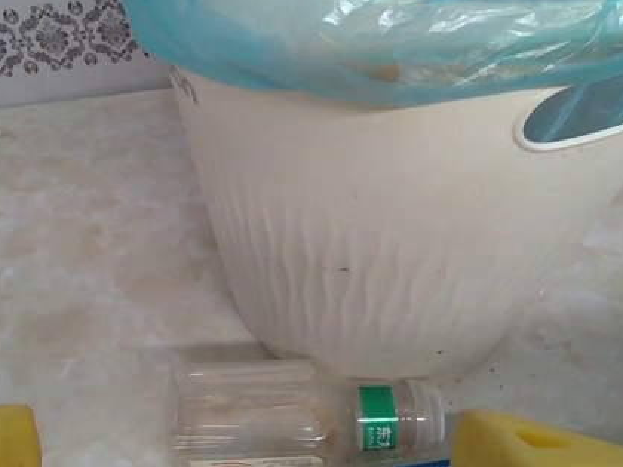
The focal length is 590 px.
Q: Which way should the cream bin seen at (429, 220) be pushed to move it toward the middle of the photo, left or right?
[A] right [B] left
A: [B] left
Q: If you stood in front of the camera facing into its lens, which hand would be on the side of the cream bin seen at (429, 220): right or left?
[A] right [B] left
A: [B] left
